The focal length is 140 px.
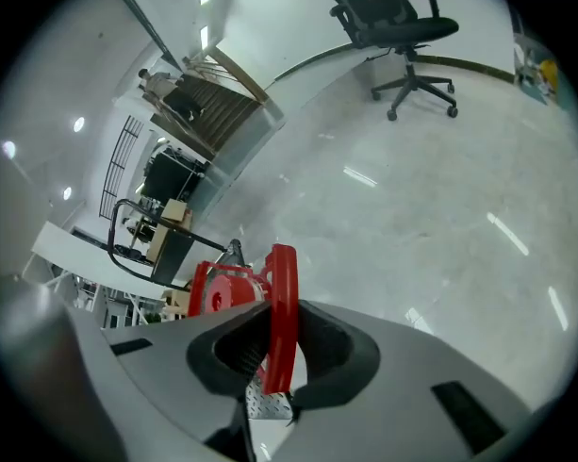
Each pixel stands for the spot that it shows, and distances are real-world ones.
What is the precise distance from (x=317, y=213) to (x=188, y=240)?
0.691m

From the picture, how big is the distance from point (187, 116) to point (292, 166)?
3599 millimetres

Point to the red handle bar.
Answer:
[283, 298]

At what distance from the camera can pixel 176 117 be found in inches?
90.76

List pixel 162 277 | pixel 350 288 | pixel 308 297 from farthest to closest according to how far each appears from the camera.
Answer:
pixel 162 277, pixel 308 297, pixel 350 288

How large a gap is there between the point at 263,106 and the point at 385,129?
1.977 metres

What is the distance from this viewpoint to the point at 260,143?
91.0 centimetres

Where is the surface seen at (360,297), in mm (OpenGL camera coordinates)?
(278, -256, -489)

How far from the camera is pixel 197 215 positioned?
1324 mm

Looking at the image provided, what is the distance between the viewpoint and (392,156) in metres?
0.594

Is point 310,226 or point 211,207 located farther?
point 211,207

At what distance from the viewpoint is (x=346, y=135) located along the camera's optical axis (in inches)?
32.81

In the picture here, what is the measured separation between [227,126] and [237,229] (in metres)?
2.266

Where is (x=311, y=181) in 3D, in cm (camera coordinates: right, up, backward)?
(14.5, 31.6, -87.6)

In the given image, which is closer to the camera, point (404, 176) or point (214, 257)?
point (404, 176)

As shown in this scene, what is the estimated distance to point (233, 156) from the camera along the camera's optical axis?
1330 millimetres

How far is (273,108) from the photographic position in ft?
4.275

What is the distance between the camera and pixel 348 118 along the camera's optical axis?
2.886 feet
